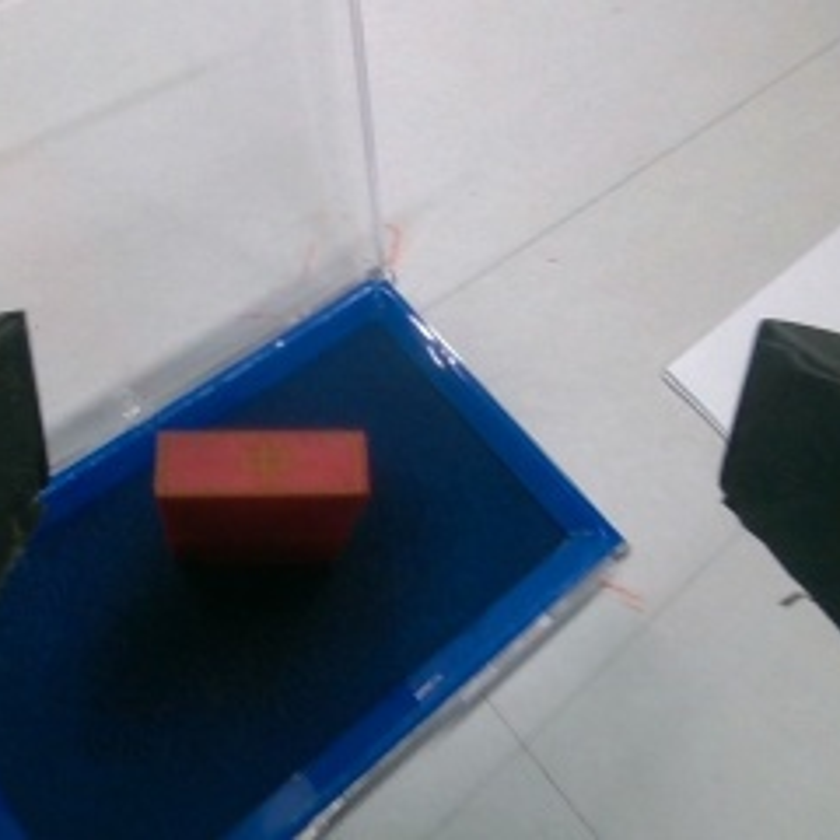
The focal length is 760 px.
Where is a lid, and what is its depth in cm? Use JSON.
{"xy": [78, 162], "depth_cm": 20.7}
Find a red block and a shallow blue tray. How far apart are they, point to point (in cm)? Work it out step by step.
Red block: at (264, 491), depth ≈ 12.4 cm
Shallow blue tray: at (166, 701), depth ≈ 14.0 cm
Gap in the image plane ≈ 4.5 cm
Depth gap = 14.0 − 12.4 = 1.6 cm
Straight-line distance = √(gap in the image plane² + depth gap²) = √(4.5² + 1.6²) = 4.8 cm
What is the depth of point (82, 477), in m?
0.154
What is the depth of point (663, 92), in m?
0.245
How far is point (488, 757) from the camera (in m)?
0.155
